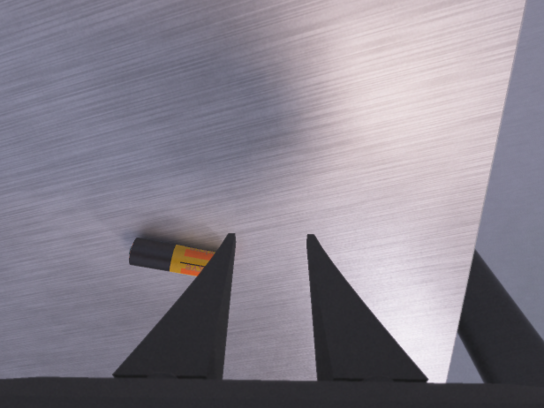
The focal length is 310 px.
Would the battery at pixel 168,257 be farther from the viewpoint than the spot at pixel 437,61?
Yep
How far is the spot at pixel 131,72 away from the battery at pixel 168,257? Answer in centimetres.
Around 8.6 cm.
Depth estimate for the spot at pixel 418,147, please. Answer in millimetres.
Roughly 133 mm from the viewpoint.
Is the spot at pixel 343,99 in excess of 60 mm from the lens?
Yep
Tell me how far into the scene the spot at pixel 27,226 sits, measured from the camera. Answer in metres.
The spot at pixel 27,226 sits about 0.157 m away.
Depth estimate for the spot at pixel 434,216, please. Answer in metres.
I'd estimate 0.157 m.
